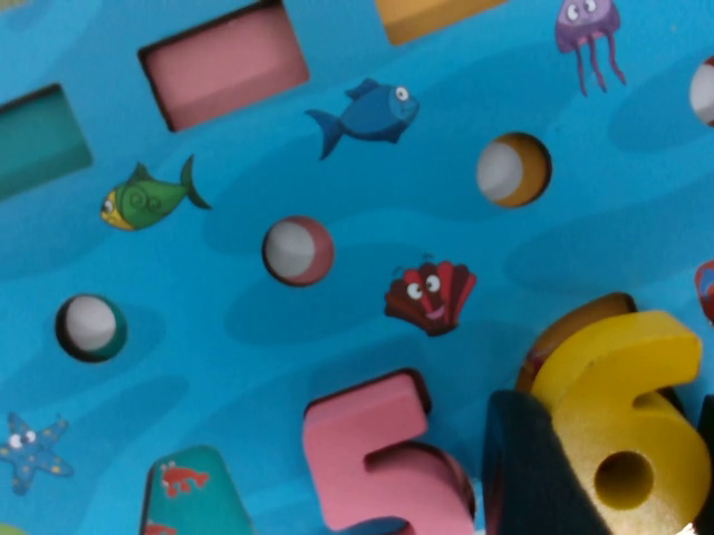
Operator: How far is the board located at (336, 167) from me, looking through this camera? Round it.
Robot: 11 cm, roughly.
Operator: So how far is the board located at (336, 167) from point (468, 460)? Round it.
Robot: Looks like 6 cm.
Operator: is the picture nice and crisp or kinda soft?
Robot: it's a bit soft and blurry overall.
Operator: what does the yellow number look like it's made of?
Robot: it looks like painted wood.
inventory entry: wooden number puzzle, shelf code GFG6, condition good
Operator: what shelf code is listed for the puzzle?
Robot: GFG6
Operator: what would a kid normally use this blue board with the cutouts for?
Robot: learning numbers and shapes
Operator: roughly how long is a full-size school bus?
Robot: a full-size school bus is roughly 12 meters long, or about 40 feet.
